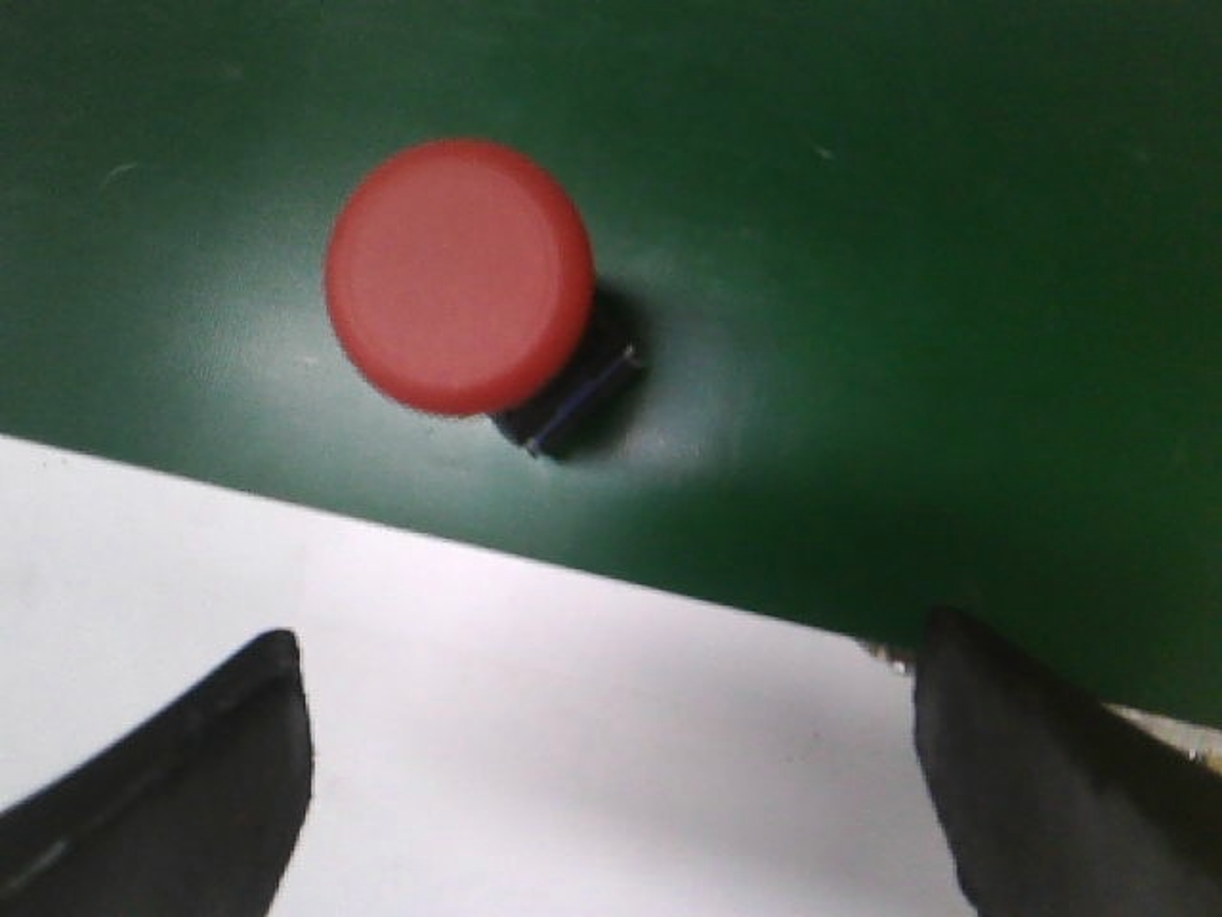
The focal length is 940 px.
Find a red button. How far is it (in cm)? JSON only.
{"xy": [461, 262], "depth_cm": 11.4}
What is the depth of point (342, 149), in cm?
21.1
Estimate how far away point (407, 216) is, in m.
0.115
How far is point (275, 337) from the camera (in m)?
0.210
